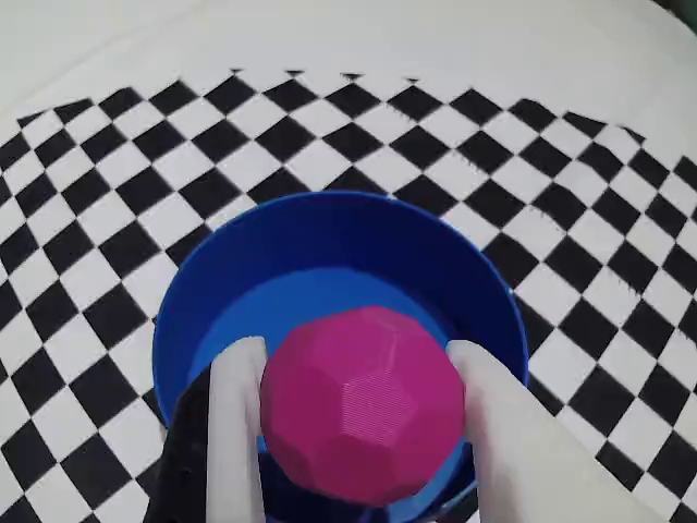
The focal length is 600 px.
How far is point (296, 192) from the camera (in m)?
0.229
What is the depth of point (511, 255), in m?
0.223
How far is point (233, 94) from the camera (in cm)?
25.8
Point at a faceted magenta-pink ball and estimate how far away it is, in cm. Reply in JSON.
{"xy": [364, 392], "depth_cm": 9.1}
